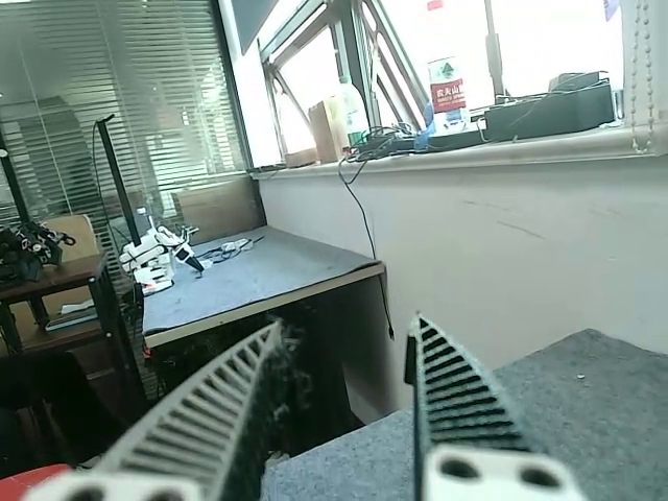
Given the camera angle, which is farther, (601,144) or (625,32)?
(601,144)

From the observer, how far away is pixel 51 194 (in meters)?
1.87

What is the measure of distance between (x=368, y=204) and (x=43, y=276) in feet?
3.48

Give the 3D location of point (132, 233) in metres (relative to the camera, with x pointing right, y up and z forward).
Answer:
(-0.639, 0.057, 1.511)

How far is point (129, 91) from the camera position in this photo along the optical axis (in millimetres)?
1930

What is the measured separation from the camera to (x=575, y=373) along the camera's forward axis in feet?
1.85

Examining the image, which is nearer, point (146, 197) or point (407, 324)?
point (407, 324)

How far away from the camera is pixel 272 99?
1.98m

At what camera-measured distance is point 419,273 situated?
1.02 m

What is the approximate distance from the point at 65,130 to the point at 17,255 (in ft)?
2.31

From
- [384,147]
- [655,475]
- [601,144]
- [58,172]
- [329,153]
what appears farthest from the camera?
[58,172]

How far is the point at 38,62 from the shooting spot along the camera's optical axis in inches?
71.31

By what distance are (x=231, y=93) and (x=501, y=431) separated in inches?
84.89

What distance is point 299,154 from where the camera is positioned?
5.108 ft

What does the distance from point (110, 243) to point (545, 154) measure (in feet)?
5.85

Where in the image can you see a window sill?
[470, 146]

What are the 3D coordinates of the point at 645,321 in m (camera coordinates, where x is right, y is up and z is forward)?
(0.382, -0.086, 0.575)

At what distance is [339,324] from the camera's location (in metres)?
1.54
